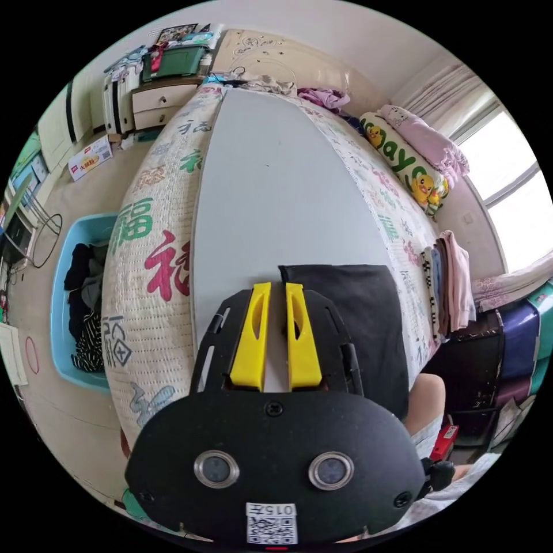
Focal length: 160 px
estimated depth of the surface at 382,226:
18 inches.
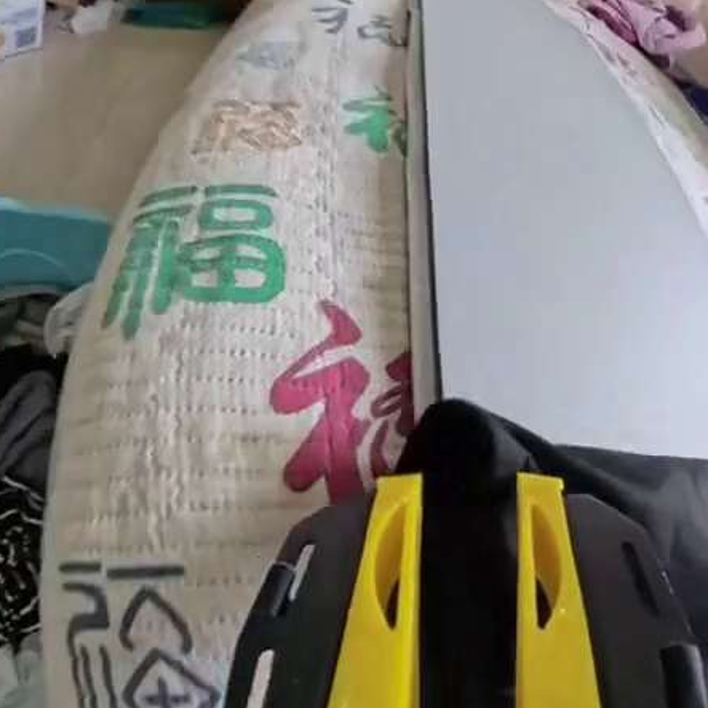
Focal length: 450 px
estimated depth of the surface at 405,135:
14 inches.
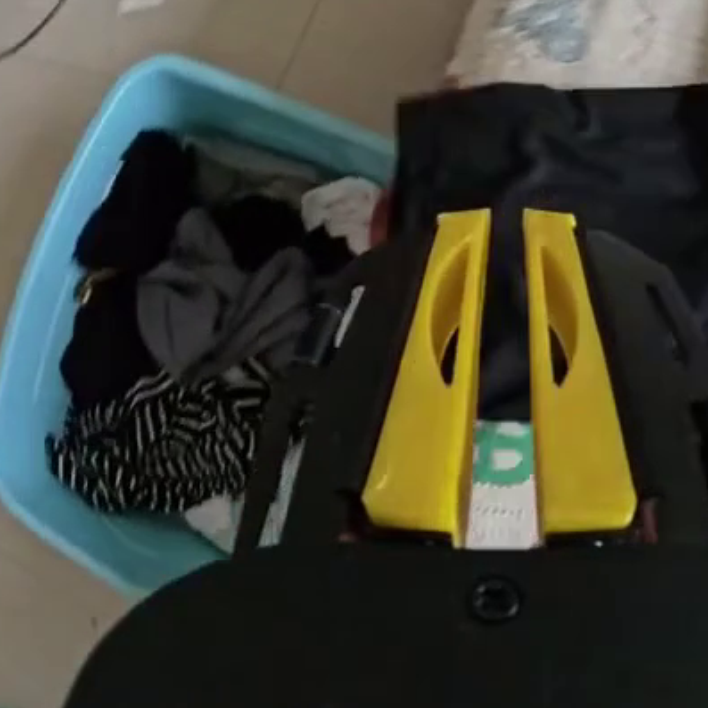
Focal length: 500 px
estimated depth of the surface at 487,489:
11 inches.
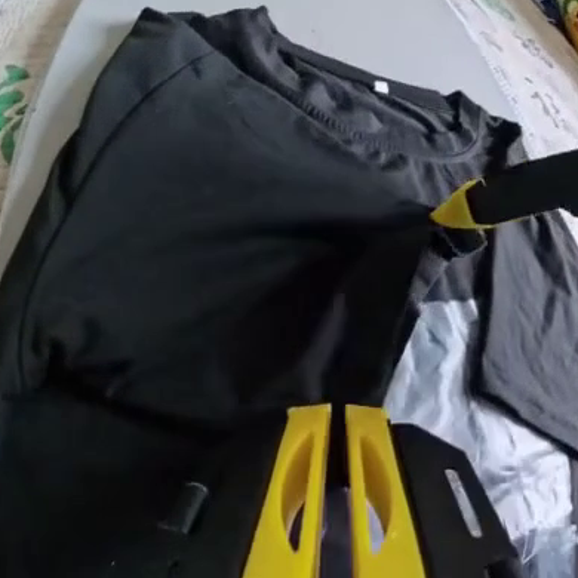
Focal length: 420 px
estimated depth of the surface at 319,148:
10 inches.
